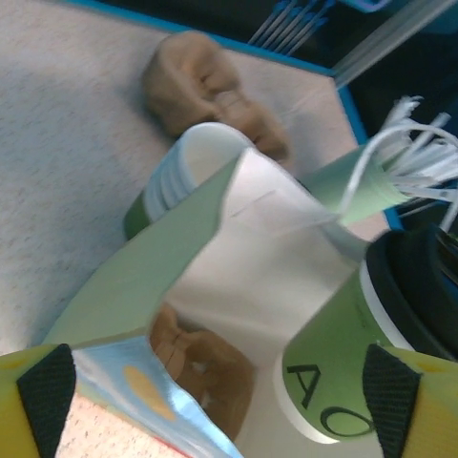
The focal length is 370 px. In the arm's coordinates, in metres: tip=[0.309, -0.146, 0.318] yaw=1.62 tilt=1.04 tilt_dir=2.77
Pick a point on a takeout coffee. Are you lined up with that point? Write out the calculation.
Takeout coffee: at (338, 358)
Spot straight below the gripper: (23, 386)
Error right in the image ≈ 0.102 m
Error up in the image ≈ 0.011 m
Image right, in the arm's axes = (cos(yaw), sin(yaw)) = (cos(1.62), sin(1.62)) = (-0.049, 0.999)
Image up, in the arm's axes = (-sin(yaw), cos(yaw)) = (-0.999, -0.049)
Move = error right × image right + error up × image up = 0.102 × (-0.049, 0.999) + 0.011 × (-0.999, -0.049) = (-0.016, 0.101) m
Goal = tip + move = (0.309, -0.146) + (-0.016, 0.101) = (0.293, -0.045) m
Distance to move = √((-0.016)² + 0.101²) = 0.102 m
Lined up (within 0.02 m)? 0.102 ≥ 0.02, so no
